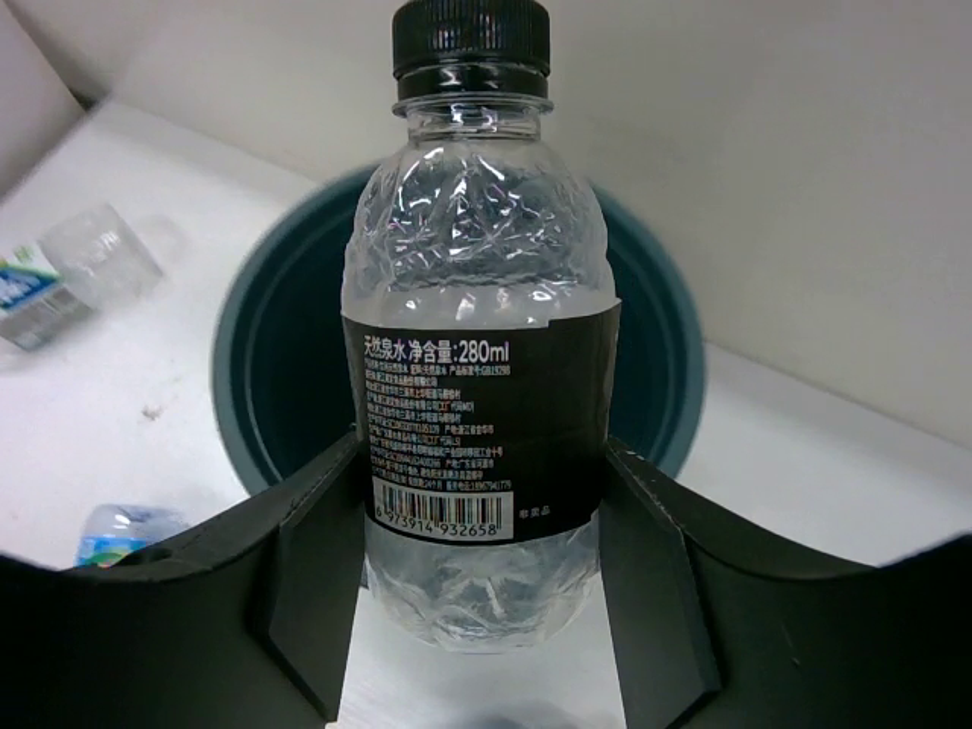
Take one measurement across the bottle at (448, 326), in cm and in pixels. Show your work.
Actual size ≈ 5.5 cm
Opposite edges: (345, 326), (615, 326)
Size in the image = 615 - 345 = 270 px
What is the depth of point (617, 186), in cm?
43.6
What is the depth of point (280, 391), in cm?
31.3
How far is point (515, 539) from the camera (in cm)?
11.7
